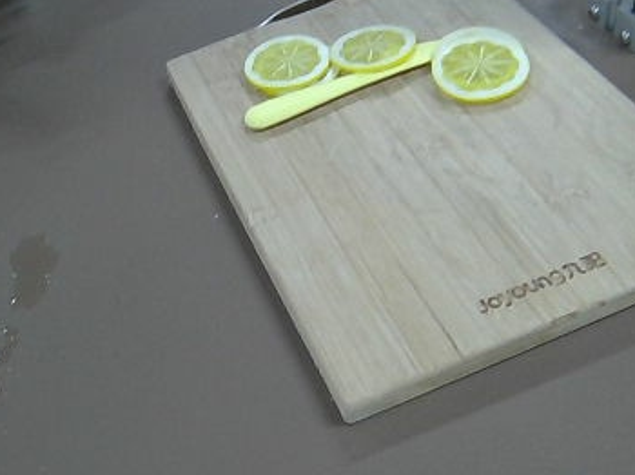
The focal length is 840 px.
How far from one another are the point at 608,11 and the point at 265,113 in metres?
0.234

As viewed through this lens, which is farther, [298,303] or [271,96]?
[271,96]

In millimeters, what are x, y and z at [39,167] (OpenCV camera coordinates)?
(-198, -50, 588)

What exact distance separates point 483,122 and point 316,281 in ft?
0.504

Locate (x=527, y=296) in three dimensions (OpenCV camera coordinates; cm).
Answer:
(10.6, 3.0, 43.5)

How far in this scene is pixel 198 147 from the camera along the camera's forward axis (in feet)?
1.897

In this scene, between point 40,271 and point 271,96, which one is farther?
point 271,96

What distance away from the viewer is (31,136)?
2.012ft

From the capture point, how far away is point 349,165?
519 millimetres

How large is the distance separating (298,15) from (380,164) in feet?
0.580

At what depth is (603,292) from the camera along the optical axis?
1.415 feet

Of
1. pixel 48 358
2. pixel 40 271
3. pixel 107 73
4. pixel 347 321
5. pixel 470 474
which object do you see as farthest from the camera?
pixel 107 73

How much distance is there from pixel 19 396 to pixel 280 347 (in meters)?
0.150

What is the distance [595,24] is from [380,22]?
0.471ft

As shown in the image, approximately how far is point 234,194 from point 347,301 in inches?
4.45

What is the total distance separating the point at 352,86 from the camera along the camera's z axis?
22.05 inches

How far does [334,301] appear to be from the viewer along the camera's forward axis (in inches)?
17.71

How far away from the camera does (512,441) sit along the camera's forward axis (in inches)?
15.78

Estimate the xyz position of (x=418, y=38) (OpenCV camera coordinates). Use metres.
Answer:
(0.068, -0.135, 0.595)

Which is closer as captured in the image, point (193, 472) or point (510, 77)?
point (193, 472)

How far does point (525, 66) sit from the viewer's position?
54.6 cm

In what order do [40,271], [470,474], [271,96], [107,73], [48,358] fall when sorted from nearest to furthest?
[470,474], [48,358], [40,271], [271,96], [107,73]

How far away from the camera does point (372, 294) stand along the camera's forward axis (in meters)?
0.449
